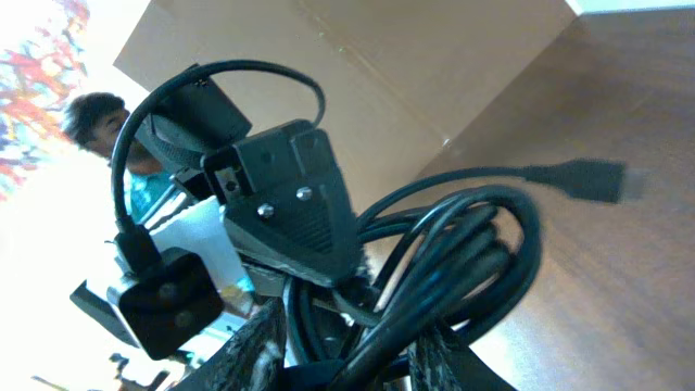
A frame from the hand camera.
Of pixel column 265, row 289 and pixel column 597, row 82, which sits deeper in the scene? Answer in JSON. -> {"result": "pixel column 597, row 82"}
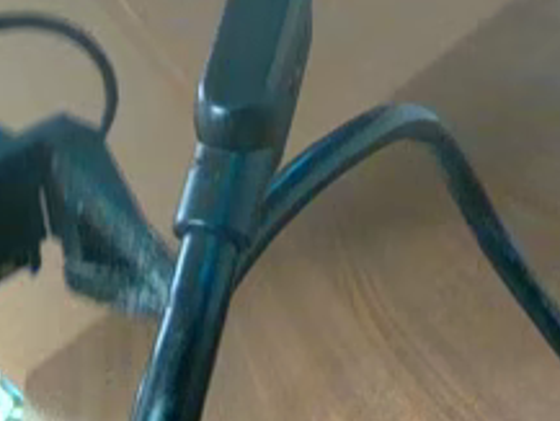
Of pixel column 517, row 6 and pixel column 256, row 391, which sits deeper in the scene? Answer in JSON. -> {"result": "pixel column 517, row 6"}
